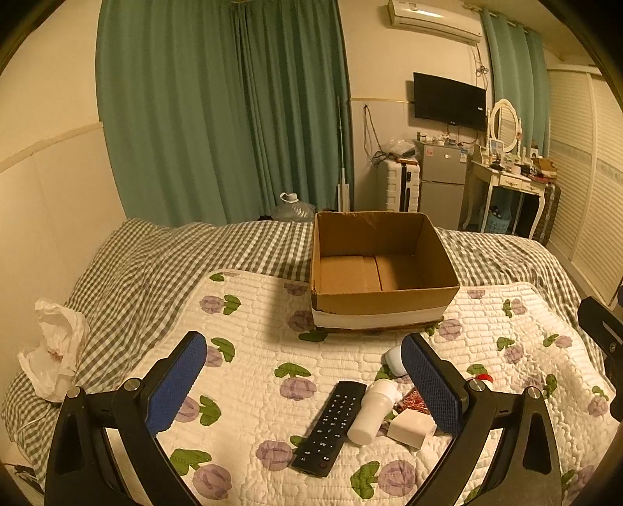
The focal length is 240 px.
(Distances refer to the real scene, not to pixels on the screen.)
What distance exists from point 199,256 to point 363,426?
0.503 metres

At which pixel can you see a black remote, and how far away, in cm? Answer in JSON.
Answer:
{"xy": [330, 427], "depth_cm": 23.6}

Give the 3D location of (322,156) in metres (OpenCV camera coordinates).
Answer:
(0.198, -1.040, 2.097)

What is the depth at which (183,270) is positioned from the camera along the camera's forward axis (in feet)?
1.627

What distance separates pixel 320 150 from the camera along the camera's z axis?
205.9 centimetres

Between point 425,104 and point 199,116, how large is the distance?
1.777 metres

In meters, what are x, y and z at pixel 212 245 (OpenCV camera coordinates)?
(-0.236, -0.058, 0.608)

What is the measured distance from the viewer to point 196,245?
2.001 feet

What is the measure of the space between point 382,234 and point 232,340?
33.9 cm

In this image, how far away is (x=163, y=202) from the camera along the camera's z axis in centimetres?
105.5

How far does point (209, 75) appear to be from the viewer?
1.155 meters

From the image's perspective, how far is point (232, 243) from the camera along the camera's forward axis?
589 millimetres

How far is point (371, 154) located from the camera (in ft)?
6.373

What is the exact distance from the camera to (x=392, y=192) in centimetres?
168.4

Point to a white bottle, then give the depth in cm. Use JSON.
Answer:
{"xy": [372, 413], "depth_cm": 23.8}

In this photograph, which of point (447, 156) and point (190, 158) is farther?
point (447, 156)

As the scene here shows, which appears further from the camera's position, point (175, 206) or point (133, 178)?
point (175, 206)

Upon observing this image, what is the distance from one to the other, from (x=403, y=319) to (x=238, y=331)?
10.40 inches

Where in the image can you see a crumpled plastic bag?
(55, 350)

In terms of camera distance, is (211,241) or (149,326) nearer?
(149,326)
